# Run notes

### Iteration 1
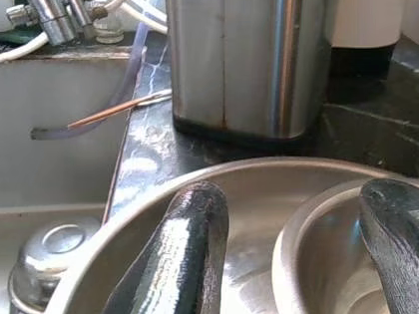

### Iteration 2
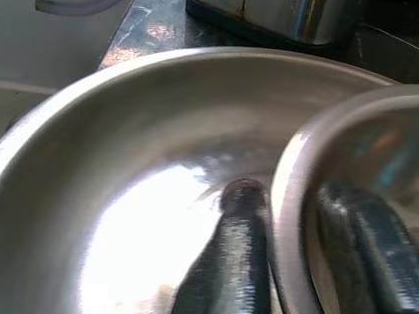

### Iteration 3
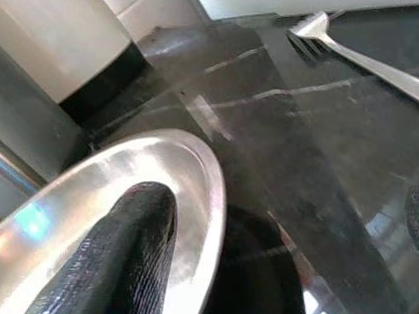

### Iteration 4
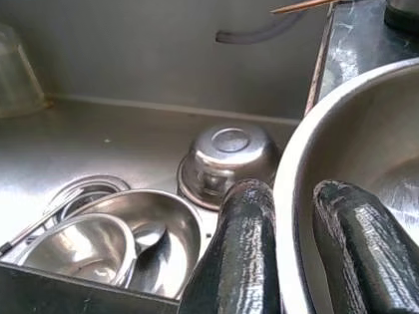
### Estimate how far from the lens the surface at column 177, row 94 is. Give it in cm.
60.6

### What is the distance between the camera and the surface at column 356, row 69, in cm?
22.5

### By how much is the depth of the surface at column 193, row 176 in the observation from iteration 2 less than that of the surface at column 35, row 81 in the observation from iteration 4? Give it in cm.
49.5

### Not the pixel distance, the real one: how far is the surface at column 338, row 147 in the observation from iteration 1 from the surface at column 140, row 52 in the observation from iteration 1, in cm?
27.5

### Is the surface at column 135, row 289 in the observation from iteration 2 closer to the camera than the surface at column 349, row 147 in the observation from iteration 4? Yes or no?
yes

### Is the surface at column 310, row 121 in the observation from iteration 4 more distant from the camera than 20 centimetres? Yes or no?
no

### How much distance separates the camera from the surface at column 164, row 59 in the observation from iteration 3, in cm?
47.5

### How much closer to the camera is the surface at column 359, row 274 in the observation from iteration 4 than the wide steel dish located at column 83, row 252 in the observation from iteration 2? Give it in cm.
6.6

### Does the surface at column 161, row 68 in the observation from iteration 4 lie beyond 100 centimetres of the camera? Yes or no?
no

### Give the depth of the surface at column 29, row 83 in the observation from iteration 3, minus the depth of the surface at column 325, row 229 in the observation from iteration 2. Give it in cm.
27.5

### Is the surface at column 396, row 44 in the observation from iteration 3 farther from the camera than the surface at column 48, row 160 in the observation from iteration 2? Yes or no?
yes

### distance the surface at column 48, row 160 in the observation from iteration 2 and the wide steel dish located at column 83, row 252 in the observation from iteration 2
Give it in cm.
3.1

